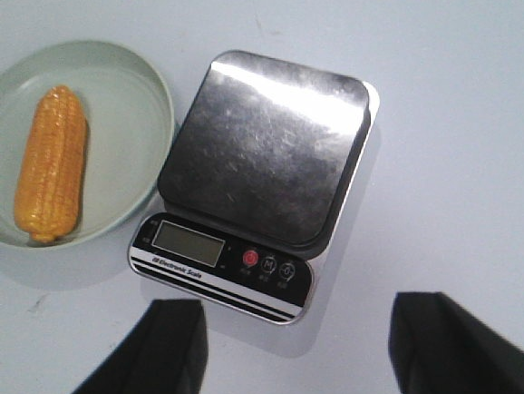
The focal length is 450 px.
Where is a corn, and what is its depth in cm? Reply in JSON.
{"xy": [47, 198], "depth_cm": 35.2}
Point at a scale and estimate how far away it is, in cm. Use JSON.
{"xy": [257, 173], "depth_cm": 33.8}
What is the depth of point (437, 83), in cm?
39.1
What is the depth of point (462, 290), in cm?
32.8
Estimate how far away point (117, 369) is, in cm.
9.1
